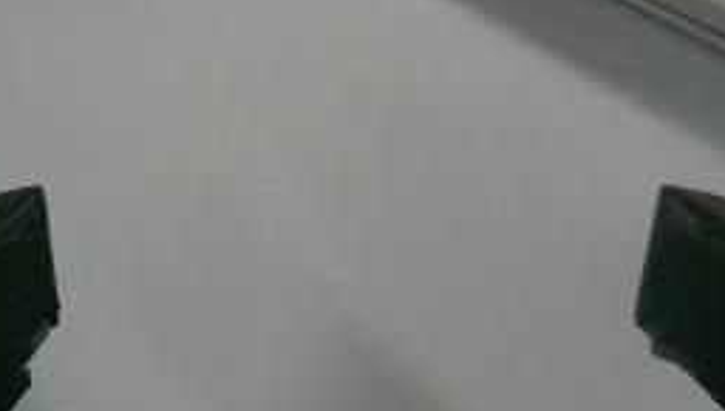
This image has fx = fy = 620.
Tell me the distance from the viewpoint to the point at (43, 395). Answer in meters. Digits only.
0.153
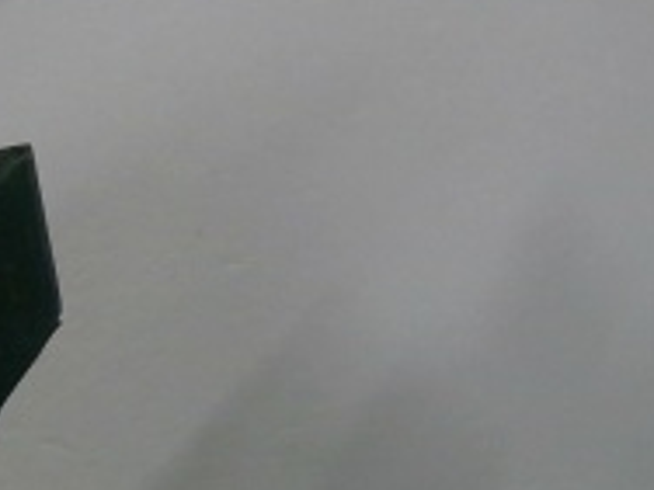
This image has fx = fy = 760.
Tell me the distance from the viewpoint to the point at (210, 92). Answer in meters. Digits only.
0.174
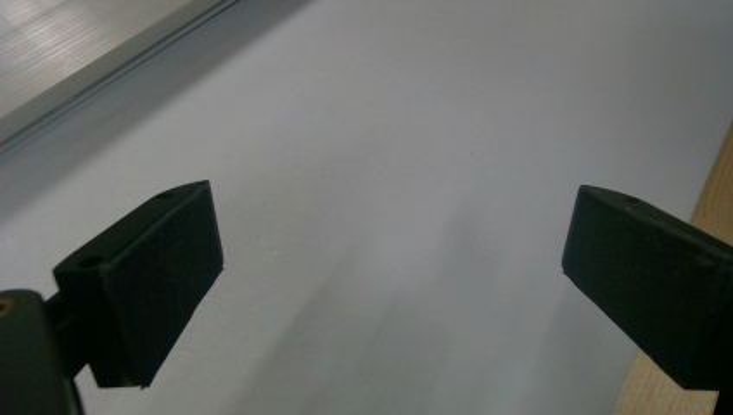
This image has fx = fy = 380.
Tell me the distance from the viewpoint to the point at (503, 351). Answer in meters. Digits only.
0.124
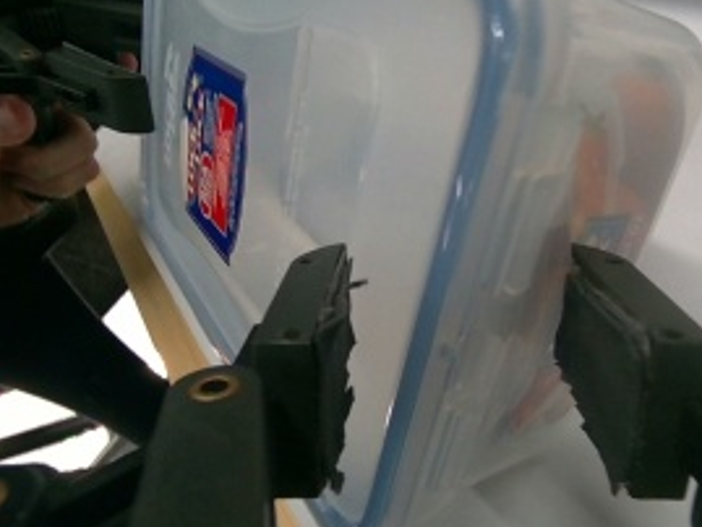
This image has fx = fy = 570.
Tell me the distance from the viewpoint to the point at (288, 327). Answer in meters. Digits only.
0.075
